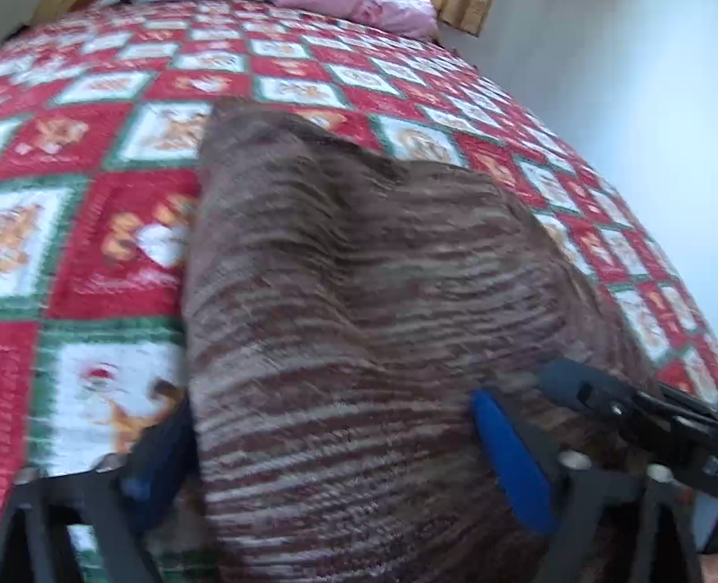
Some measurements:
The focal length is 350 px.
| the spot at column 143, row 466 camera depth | 0.059 metres |
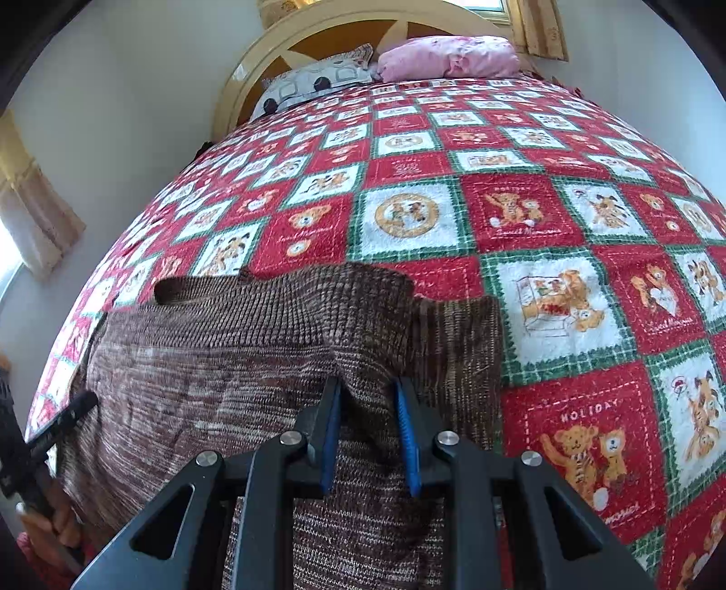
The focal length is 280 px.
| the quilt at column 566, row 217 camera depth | 0.174 metres |
